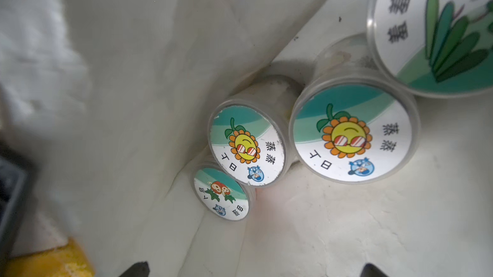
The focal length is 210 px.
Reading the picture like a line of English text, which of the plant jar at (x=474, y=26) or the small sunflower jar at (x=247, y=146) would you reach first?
the small sunflower jar
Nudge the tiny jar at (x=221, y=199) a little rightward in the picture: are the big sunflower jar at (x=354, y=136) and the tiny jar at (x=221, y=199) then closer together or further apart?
closer together
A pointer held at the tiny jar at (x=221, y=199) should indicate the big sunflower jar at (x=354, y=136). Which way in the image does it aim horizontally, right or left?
right
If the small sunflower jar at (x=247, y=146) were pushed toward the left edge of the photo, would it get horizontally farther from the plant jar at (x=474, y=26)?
yes
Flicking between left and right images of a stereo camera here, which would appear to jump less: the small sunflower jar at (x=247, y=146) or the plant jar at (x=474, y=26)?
the small sunflower jar
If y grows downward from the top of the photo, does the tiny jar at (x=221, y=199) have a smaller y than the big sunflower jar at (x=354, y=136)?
no
